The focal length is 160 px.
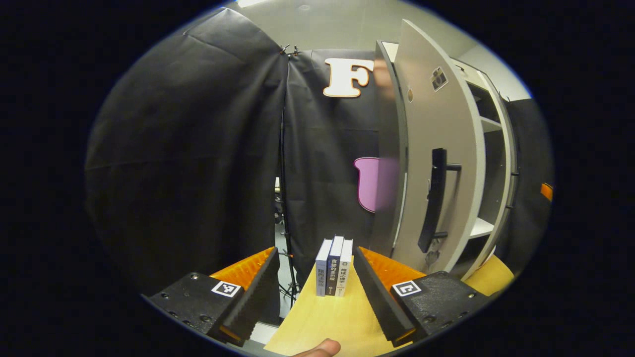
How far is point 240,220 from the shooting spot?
0.564m

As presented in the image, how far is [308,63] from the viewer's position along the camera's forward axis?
697 mm

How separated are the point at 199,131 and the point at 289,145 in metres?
0.457

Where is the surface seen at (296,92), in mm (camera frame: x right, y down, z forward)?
(-110, -534, 723)

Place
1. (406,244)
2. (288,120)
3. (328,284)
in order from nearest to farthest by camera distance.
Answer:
(406,244), (328,284), (288,120)

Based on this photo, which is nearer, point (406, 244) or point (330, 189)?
point (406, 244)

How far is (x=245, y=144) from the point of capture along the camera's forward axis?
54.8cm

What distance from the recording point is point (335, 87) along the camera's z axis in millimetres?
681

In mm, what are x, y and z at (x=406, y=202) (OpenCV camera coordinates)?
(230, 63, 360)

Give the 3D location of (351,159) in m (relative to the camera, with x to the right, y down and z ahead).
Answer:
(0.169, -0.120, 0.757)

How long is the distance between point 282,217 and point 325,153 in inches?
17.62

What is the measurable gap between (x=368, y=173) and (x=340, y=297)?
65.4 cm

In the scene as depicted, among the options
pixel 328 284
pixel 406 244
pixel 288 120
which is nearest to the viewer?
pixel 406 244

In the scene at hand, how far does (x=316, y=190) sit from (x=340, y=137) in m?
0.328

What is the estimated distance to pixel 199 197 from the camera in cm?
37.7

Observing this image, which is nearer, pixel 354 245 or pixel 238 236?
pixel 238 236

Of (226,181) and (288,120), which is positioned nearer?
(226,181)

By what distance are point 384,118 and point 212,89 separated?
0.615 metres

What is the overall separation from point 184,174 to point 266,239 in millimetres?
517

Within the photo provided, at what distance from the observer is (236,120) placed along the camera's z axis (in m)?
0.472

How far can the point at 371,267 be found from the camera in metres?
0.102

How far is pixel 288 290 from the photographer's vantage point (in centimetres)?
88.9

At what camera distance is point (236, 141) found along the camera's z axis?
497 millimetres
